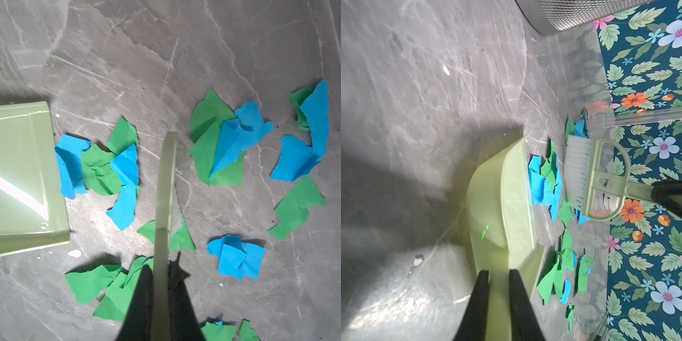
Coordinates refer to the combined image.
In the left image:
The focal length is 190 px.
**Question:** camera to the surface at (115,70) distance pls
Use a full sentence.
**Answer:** Along the camera's viewing axis, the surface at (115,70) is 16.7 cm out.

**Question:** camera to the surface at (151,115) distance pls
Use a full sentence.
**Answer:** Along the camera's viewing axis, the surface at (151,115) is 18.3 cm out.

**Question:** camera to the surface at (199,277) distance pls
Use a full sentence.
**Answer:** Along the camera's viewing axis, the surface at (199,277) is 23.7 cm out.

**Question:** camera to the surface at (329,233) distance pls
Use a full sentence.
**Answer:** Along the camera's viewing axis, the surface at (329,233) is 25.2 cm out.

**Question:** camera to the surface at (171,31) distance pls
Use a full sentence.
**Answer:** Along the camera's viewing axis, the surface at (171,31) is 16.8 cm out.

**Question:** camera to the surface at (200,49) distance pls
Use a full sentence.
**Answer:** Along the camera's viewing axis, the surface at (200,49) is 17.6 cm out.

